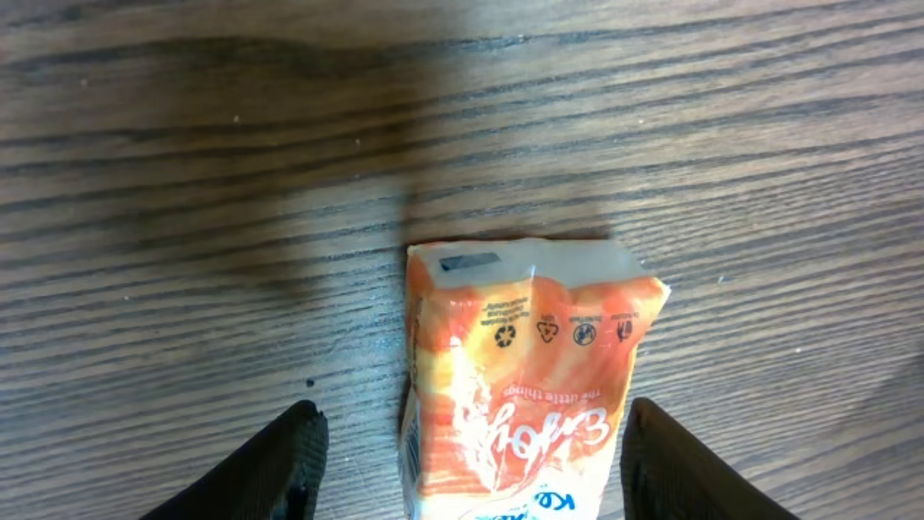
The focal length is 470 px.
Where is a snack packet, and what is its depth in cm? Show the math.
Position in the image: (534, 309)
Edge pixels: (412, 378), (628, 383)
Size in the image = sqrt((628 - 412)**2 + (383 - 378)**2) = 216 px
Real size ~ 4.5 cm
Distance = focal length * real size / size in the image = 470 * 4.5 / 216 = 9.8 cm
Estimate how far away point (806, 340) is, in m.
0.15
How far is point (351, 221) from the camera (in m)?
0.10
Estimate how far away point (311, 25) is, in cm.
8.7
